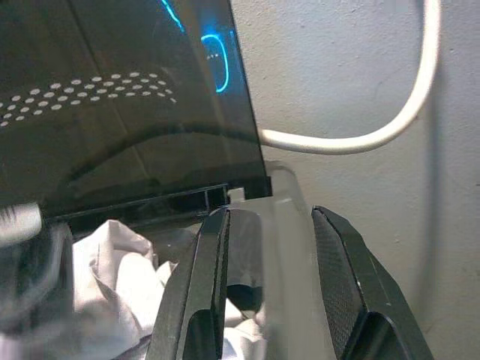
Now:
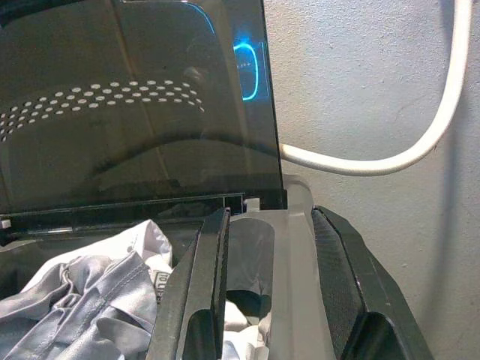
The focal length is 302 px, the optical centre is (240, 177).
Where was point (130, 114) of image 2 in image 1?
[97, 113]
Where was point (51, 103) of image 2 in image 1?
[9, 108]
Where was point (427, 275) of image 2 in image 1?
[418, 248]
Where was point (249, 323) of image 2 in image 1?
[244, 317]
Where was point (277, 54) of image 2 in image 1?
[247, 38]
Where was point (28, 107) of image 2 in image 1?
out of view
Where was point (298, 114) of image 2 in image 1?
[275, 98]
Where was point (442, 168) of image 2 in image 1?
[425, 139]
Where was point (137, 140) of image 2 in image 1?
[109, 140]
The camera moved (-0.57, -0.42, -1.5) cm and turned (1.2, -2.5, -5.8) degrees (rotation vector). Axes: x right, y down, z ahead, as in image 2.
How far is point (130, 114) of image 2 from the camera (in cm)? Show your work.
Match in image 1: (97, 113)
Lens distortion: small
Corrected for the turn = (97, 113) rotated by (-1.2, 2.5, 5.8) degrees = (120, 108)
Disparity in x = 120 - 130 = -10 px
Pixels from centre = 120 - 240 = -120 px
Depth = (focal length * move right - pixels from centre * move ahead) / disparity = (302 * (-0.57) - (-120) * (-1.5)) / (-10) = (-172.14 - 180) / (-10) = -352.14 / (-10) = 35.2 cm
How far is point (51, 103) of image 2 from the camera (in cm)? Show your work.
Match in image 1: (9, 108)
Lens distortion: small
Corrected for the turn = (9, 108) rotated by (-1.2, 2.5, 5.8) degrees = (38, 95)
Disparity in x = 38 - 51 = -13 px
Pixels from centre = 38 - 240 = -202 px
Depth = (focal length * move right - pixels from centre * move ahead) / disparity = (302 * (-0.57) - (-202) * (-1.5)) / (-13) = (-172.14 - 303) / (-13) = -475.14 / (-13) = 36.5 cm
